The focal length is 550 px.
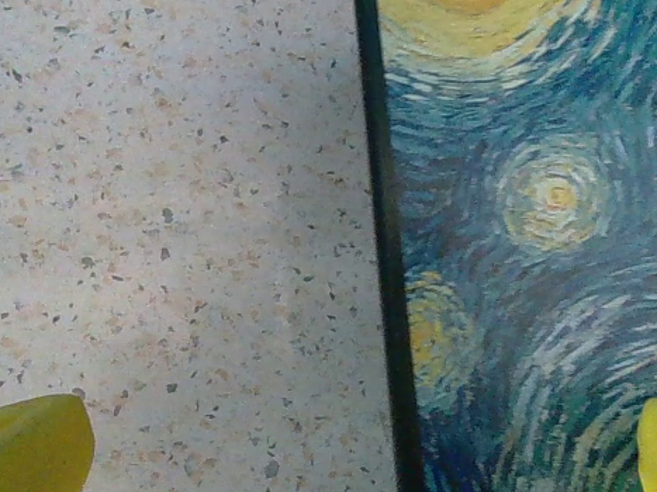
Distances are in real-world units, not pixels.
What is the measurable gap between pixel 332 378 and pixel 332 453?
23 mm

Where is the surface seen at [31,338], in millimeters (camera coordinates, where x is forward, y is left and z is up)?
(160, 85, -26)

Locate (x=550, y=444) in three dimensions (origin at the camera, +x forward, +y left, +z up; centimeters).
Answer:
(9.5, -3.9, -3.5)

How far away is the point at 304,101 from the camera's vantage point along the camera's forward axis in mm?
181

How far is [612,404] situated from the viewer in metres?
0.096

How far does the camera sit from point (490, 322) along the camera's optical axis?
3.79 inches

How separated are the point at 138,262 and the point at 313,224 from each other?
0.179 feet

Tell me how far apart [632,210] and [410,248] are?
4.3cm

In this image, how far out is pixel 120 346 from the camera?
6.46 inches

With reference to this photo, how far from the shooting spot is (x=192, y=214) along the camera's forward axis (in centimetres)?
17.1

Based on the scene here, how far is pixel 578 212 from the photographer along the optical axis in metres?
0.099

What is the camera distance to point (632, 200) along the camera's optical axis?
0.100 metres

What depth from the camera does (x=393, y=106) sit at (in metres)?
0.098

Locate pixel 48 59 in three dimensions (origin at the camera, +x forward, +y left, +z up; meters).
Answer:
(0.168, 0.086, 0.057)

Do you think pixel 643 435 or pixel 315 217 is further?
pixel 315 217

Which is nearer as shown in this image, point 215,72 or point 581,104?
point 581,104

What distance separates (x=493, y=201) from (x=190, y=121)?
110 millimetres

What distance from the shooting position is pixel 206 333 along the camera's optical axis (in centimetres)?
16.8

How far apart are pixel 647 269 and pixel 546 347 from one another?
0.025 m
